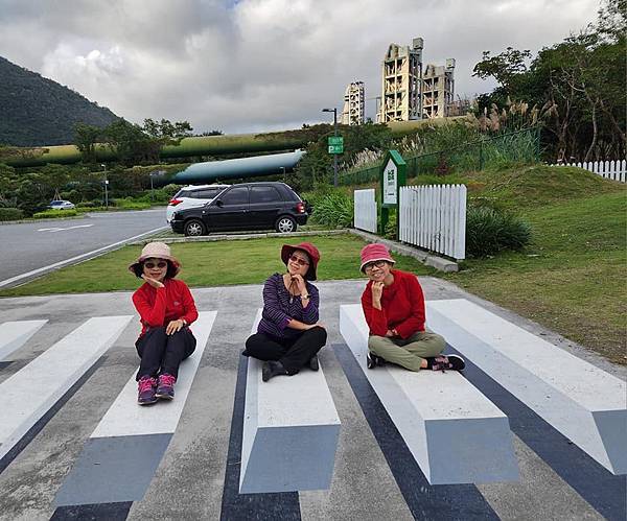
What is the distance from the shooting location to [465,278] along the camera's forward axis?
7105 millimetres

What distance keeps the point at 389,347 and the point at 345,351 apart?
75 cm

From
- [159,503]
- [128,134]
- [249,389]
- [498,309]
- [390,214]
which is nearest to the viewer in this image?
[159,503]

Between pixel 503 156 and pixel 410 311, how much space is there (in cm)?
1550

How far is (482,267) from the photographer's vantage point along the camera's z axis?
766cm

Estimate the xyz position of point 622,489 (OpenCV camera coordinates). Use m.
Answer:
(1.34, 1.00, 2.19)

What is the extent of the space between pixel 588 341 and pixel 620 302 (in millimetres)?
1521

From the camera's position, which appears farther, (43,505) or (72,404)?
(72,404)

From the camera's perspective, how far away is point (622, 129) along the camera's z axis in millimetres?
26203

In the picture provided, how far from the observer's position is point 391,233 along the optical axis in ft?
38.5

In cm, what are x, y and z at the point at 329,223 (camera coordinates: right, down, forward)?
(58, -130, 1792)

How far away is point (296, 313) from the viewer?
374cm

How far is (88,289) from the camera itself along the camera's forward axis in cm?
725

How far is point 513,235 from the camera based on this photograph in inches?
340

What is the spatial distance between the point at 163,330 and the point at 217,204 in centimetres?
1216

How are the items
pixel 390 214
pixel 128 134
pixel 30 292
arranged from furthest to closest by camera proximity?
pixel 128 134
pixel 390 214
pixel 30 292

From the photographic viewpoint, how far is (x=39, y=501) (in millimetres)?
2217

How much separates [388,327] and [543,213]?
10362mm

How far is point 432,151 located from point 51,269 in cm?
1578

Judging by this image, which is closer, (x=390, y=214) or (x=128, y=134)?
(x=390, y=214)

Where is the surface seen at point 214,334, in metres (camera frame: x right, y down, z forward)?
(-0.93, 0.70, 4.74)

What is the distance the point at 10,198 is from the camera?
43.6 m

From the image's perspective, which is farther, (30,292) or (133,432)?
(30,292)
